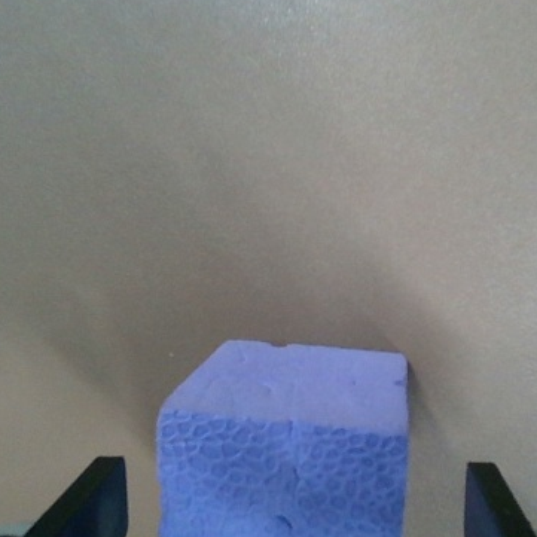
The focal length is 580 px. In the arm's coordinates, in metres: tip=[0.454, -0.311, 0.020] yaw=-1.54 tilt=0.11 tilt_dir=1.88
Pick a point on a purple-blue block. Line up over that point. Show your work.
Purple-blue block: at (284, 441)
Spot straight below the gripper: (297, 490)
Error right in the image: about 0.004 m
Error up in the image: about 0.030 m
Image right, in the arm's axes = (cos(yaw), sin(yaw)) = (cos(-1.54), sin(-1.54)) = (0.031, -1.000)
Image up, in the arm's axes = (-sin(yaw), cos(yaw)) = (1.000, 0.031)
Move = error right * image right + error up * image up = 0.004 * (0.031, -1.000) + 0.030 * (1.000, 0.031) = (0.030, -0.003) m
New position = tip + move = (0.454, -0.311) + (0.030, -0.003) = (0.484, -0.314) m
Distance to move = sqrt(0.030^2 + (-0.003)^2) = 0.030 m
Lined up before moving (within 0.02 m)? 0.030 >= 0.02, so no
